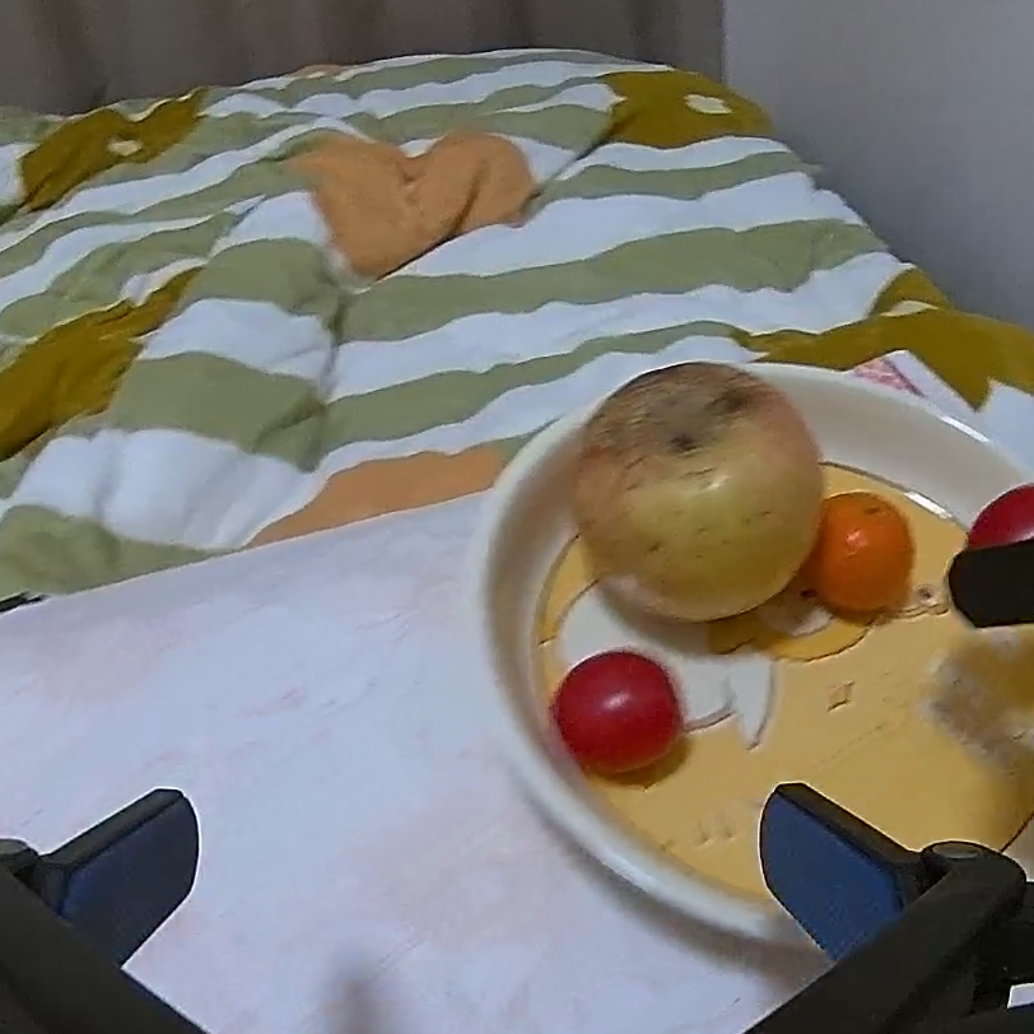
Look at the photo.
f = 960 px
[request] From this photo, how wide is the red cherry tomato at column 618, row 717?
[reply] 3.1 centimetres
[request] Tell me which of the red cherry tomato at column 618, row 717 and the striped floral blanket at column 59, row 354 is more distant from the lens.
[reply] the striped floral blanket
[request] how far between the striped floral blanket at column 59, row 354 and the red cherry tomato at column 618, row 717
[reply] 58.8 centimetres
